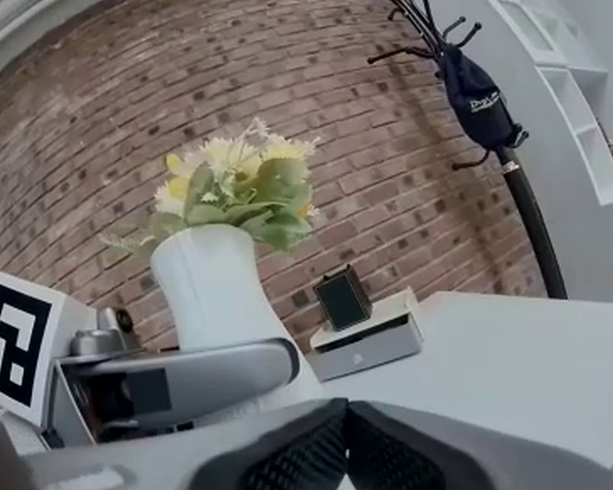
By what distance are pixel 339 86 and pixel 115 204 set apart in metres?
0.800

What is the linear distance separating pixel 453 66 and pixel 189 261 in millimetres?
763

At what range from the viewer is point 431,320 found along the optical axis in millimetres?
522

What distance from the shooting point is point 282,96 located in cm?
78.8

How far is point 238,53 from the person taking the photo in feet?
2.635

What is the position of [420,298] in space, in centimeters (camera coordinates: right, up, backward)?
(35.3, -16.4, -72.9)

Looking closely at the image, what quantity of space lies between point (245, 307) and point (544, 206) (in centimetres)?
112.8

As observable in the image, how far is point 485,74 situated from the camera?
19.75 inches

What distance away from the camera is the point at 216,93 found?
0.772 m

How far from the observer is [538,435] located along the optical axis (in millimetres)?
139

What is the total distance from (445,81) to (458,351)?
0.668 m

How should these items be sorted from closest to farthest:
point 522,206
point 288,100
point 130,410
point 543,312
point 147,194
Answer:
point 130,410 → point 543,312 → point 522,206 → point 147,194 → point 288,100

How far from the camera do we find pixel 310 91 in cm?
80.0

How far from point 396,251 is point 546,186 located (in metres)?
0.655

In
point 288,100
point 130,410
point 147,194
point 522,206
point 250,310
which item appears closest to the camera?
point 130,410

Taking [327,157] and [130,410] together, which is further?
[327,157]

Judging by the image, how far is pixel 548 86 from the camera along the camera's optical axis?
55.2 centimetres

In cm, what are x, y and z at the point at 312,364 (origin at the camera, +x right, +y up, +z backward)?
(0.8, -25.6, -51.0)

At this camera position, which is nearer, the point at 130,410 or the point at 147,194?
the point at 130,410

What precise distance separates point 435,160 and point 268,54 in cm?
68.9

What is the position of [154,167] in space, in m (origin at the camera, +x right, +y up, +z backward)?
(-0.458, 0.238, -0.722)

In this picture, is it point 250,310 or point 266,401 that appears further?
point 250,310

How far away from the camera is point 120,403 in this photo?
0.303 ft
